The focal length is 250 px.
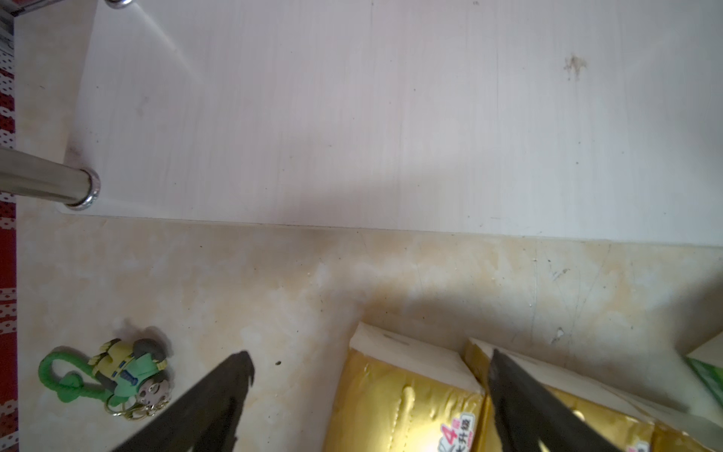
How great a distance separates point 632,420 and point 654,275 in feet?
0.44

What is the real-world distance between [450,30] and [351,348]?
0.699ft

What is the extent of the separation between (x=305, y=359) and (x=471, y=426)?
0.450ft

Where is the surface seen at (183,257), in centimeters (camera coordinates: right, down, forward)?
(-17.5, 3.2, 24.5)

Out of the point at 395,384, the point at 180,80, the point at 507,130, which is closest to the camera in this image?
the point at 395,384

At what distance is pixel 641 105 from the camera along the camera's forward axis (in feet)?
0.53

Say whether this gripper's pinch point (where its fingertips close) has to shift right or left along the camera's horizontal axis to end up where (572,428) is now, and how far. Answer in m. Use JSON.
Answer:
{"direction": "right", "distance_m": 0.049}

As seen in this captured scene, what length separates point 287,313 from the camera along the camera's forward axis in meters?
0.23

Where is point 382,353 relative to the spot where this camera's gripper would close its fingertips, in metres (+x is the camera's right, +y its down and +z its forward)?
(0.011, 0.027, 0.064)

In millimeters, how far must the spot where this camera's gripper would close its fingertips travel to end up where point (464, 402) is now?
86

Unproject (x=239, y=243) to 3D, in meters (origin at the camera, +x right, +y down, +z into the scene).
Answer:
(-0.119, 0.018, 0.242)

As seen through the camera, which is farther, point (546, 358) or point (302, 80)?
point (546, 358)

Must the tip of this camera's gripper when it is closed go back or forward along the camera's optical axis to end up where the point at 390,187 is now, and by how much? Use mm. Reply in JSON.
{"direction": "forward", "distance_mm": 74}

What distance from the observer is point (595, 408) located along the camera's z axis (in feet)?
0.44

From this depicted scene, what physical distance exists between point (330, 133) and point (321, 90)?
0.103 feet

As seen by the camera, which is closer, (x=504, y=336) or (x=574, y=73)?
(x=574, y=73)

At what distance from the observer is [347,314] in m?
0.22

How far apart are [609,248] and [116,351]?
430 millimetres

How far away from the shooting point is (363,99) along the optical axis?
0.18 m

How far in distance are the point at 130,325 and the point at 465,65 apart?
1.170 ft

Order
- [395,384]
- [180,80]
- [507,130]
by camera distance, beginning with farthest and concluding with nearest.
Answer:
[180,80]
[507,130]
[395,384]

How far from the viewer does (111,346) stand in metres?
0.22

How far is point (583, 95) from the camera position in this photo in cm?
16.5

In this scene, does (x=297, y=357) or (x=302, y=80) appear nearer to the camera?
(x=302, y=80)

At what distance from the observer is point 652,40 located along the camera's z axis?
165 millimetres

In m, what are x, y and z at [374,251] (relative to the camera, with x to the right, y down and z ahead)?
(0.009, 0.024, 0.229)

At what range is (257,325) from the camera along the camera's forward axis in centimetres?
23.0
